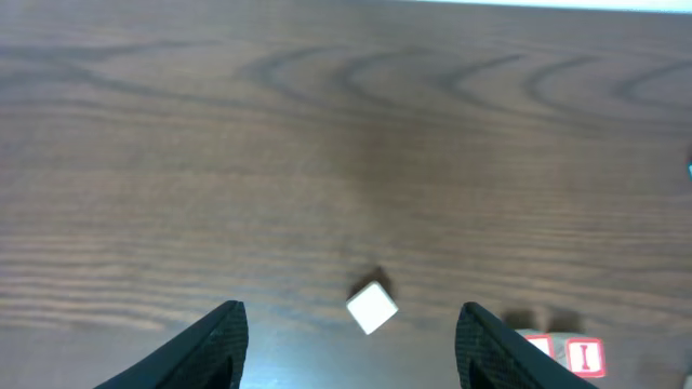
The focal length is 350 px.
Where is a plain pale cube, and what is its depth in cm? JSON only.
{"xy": [371, 306], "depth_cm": 29.1}
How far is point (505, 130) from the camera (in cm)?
36.6
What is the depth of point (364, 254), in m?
0.330
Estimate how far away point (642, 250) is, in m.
0.345
